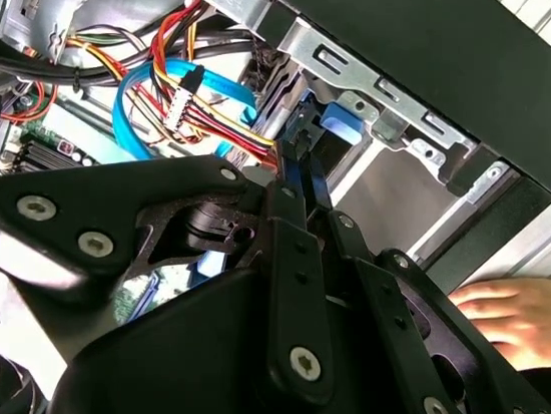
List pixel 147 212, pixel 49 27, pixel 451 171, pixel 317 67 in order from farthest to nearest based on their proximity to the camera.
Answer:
1. pixel 49 27
2. pixel 451 171
3. pixel 317 67
4. pixel 147 212

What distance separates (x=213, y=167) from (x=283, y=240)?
0.033 m

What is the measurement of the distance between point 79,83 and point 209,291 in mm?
215

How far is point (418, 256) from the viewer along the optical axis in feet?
0.573

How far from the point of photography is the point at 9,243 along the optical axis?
0.065 m

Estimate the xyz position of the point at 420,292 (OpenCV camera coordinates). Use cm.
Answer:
(4.0, 2.3, 11.1)

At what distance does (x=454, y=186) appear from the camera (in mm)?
157

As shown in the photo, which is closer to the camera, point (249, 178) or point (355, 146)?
point (249, 178)

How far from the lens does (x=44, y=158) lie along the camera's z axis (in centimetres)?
30.1

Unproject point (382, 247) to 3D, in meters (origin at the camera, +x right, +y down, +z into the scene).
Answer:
(0.062, 0.023, 0.233)

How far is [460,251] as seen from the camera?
16.7cm

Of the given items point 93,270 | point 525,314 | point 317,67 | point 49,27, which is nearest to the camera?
point 93,270

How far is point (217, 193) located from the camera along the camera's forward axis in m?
0.107

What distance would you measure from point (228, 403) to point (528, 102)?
137 millimetres

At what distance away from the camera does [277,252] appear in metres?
0.089

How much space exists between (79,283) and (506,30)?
5.50 inches

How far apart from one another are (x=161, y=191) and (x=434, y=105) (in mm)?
98

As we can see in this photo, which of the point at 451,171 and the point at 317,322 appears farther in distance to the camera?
the point at 451,171

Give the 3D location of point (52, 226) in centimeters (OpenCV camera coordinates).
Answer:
(-4.0, 0.3, 6.9)

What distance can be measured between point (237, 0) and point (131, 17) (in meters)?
0.187

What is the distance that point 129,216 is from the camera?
0.080 m

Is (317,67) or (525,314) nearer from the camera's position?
(317,67)

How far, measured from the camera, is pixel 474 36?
126mm
